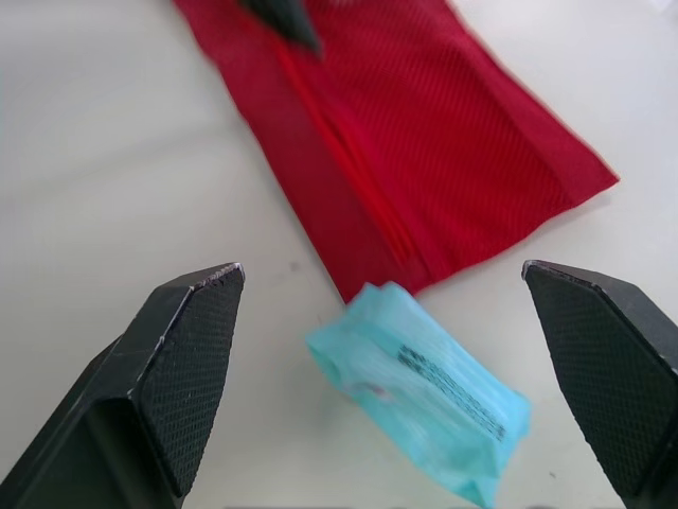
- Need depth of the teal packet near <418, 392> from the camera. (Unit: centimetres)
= 14.2
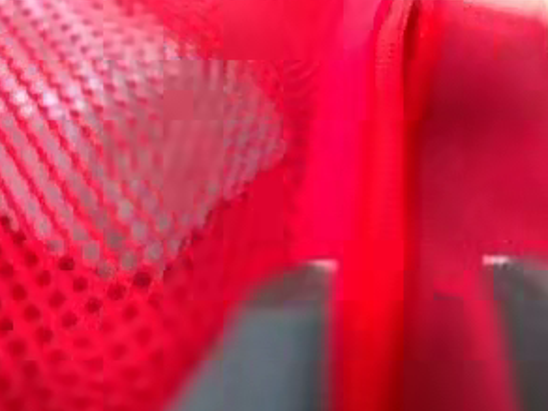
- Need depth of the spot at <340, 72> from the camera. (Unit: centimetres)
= 14.1
